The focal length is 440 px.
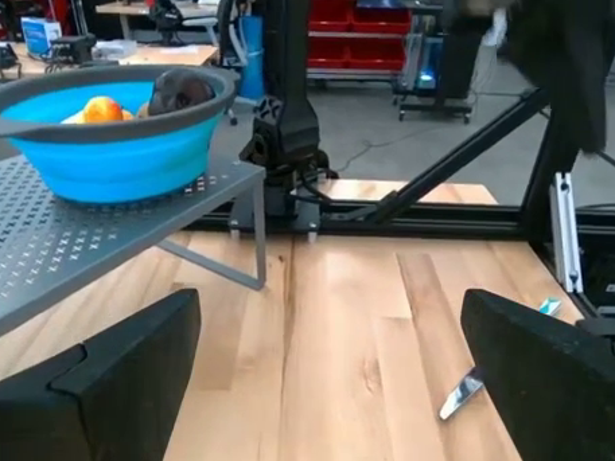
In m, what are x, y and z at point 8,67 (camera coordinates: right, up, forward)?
(-1.174, 0.639, 1.668)

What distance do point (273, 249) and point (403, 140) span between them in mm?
2923

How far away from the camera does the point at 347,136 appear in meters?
3.320

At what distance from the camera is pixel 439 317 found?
47.8cm

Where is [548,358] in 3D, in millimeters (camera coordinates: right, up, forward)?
(42, -23, 77)

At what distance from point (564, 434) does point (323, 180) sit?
2.226 feet

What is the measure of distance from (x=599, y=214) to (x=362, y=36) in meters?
3.715

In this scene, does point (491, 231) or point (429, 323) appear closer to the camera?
point (429, 323)

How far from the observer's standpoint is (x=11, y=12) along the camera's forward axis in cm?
204.6

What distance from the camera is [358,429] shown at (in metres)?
0.357

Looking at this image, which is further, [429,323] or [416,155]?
[416,155]

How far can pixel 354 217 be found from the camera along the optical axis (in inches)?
23.99

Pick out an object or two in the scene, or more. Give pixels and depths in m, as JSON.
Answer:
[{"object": "slim knife", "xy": [460, 395], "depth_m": 0.387}, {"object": "purple ball", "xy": [181, 88], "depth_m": 0.342}]

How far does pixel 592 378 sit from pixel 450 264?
0.519 m

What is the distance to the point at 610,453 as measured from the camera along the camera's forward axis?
0.065 m

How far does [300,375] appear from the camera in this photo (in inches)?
15.82

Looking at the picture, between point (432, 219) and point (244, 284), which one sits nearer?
point (244, 284)

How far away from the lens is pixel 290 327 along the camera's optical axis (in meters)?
0.455
